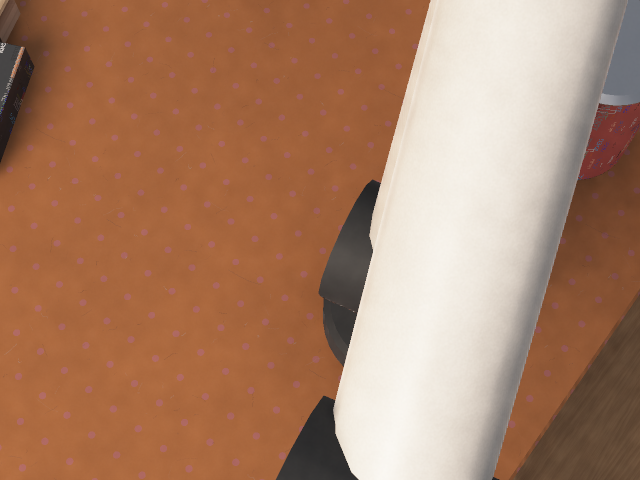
deeper object, the spot at pixel (359, 222) vs the spot at pixel (483, 2) ... the spot at pixel (359, 222)
d(the spot at pixel (160, 338), the spot at pixel (345, 198)) ... 0.146 m
the spot at pixel (525, 204) distance from viewpoint ... 0.300 m
real distance the spot at pixel (483, 2) to the spot at pixel (617, 338) ... 1.076 m
camera depth of the spot at pixel (589, 296) ... 0.673 m
